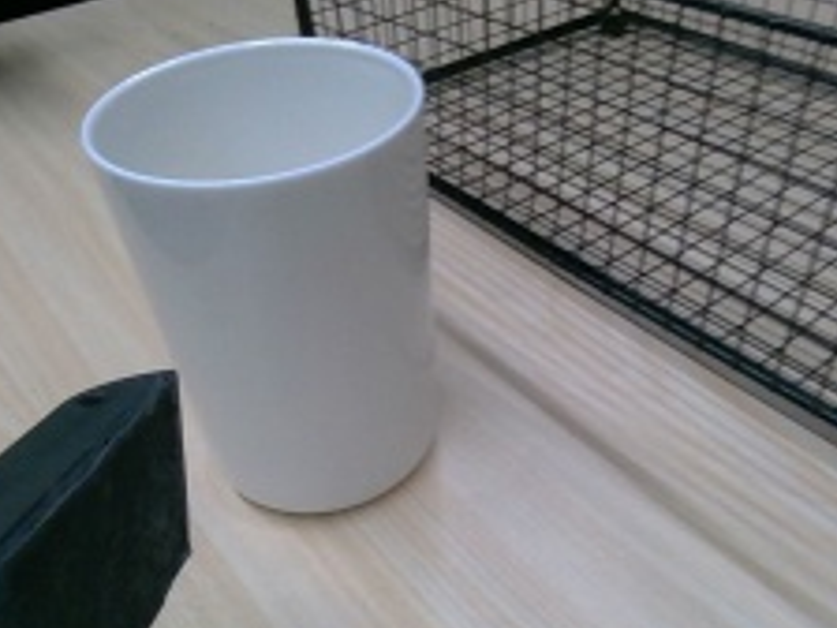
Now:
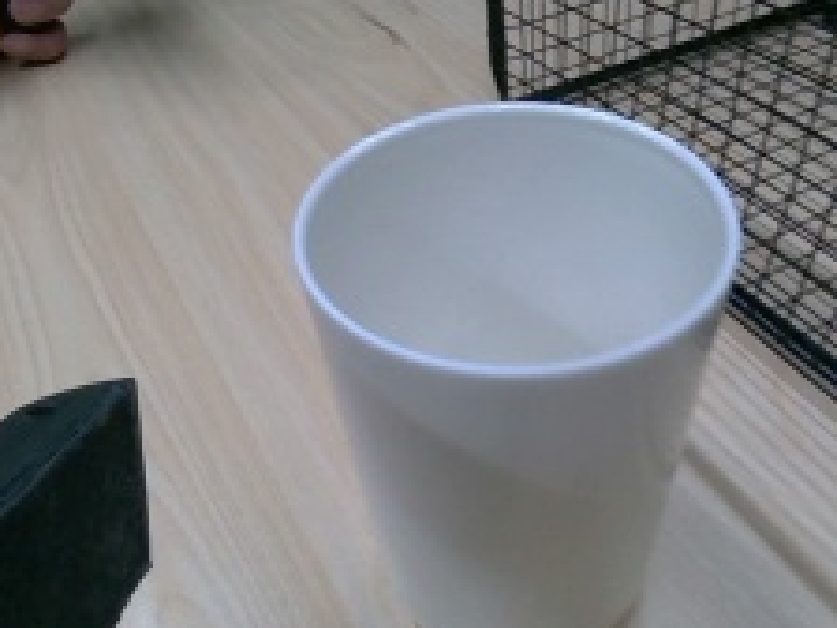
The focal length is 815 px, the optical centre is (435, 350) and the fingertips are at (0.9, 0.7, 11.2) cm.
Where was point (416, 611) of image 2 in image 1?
[238, 480]
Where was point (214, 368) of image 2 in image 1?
[65, 335]
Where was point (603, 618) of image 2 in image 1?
[401, 466]
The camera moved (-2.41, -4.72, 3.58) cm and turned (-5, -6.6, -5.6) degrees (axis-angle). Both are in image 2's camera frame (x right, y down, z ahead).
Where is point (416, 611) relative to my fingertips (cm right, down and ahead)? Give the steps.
Same point in image 1: (238, 480)
Lens distortion: small
With the camera's turn undone = (238, 480) rotated by (5, 6.6, 5.6) degrees = (328, 391)
Shift in y = 391 - 611 = -220 px
Pixels from centre = 391 - 350 = 41 px
Depth = (focal length * move down - pixels from centre * move ahead) / shift = (815 * (-4.72) - 41 * 3.58) / (-220) = (-3846.8 - 146.78) / (-220) = -3993.58 / (-220) = 18.2 cm
Right of the camera = (x - centre x) * depth / focal length = (416 - 435) * 18.2 / 815 = -0.4 cm
Down from the camera = (y - centre y) * depth / focal length = (611 - 350) * 18.2 / 815 = 5.8 cm
From the fingertips = (right, down, depth) - fingertips = (-0.4, 5.8, 18.2) - (0.9, 0.7, 11.2) = (-1.3, 5.1, 7.0) cm
Between the fingers? no
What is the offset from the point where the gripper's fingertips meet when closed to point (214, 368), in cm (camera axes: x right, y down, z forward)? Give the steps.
Same point in image 1: (65, 335)
Lens distortion: small
With the camera's turn undone = (65, 335) rotated by (5, 6.6, 5.6) degrees = (177, 235)
Shift in y = 235 - 368 = -133 px
Pixels from centre = 235 - 350 = -115 px
Depth = (focal length * move down - pixels from centre * move ahead) / shift = (815 * (-4.72) - (-115) * 3.58) / (-133) = (-3846.8 - (-411.7)) / (-133) = -3435.1 / (-133) = 25.8 cm
Right of the camera = (x - centre x) * depth / focal length = (214 - 435) * 25.8 / 815 = -7.0 cm
Down from the camera = (y - centre y) * depth / focal length = (368 - 350) * 25.8 / 815 = 0.6 cm
From the fingertips = (right, down, depth) - fingertips = (-7.0, 0.6, 25.8) - (0.9, 0.7, 11.2) = (-7.9, -0.1, 14.6) cm
Between the fingers? no
